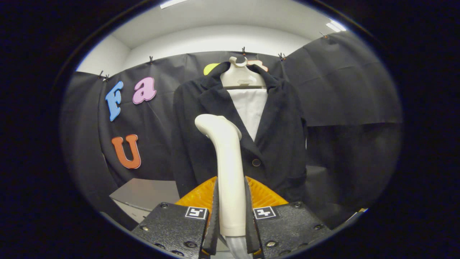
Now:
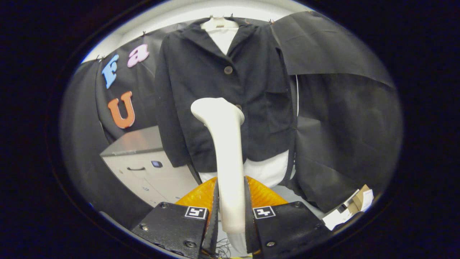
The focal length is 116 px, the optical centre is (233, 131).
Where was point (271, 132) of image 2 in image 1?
hidden
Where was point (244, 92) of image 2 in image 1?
[269, 181]
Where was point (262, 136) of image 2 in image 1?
hidden
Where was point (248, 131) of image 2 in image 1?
hidden
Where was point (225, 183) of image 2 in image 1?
moved
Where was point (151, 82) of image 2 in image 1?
[158, 131]
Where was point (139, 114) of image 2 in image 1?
[146, 163]
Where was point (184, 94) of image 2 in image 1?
hidden
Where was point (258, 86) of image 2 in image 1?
[282, 173]
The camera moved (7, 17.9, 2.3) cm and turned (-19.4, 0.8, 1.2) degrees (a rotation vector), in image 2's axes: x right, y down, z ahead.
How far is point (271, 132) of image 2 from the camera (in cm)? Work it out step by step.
Same point in image 1: hidden, so can't triangulate
Depth by eye ≈ 34.9 cm
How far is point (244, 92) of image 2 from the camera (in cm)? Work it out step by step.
Same point in image 1: (269, 181)
Lens distortion: too large to triangulate
Depth by eye ≈ 30.1 cm
